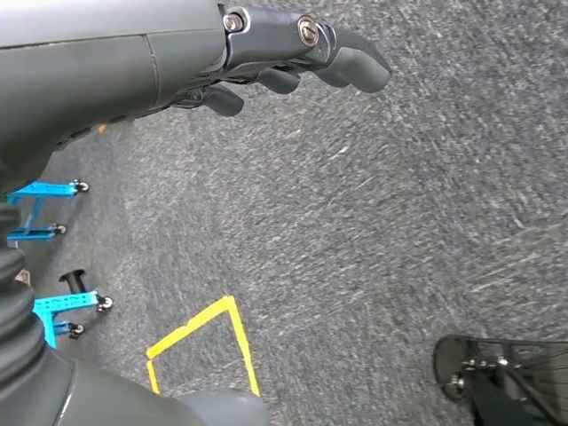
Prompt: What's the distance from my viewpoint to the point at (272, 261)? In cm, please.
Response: 90.7

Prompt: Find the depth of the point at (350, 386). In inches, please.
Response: 29.0

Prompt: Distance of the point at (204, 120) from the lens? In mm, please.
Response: 1150

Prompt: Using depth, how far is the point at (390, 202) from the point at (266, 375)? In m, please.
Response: 0.509

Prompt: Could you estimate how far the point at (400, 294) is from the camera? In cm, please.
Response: 67.5

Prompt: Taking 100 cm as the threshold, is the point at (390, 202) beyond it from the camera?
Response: No.

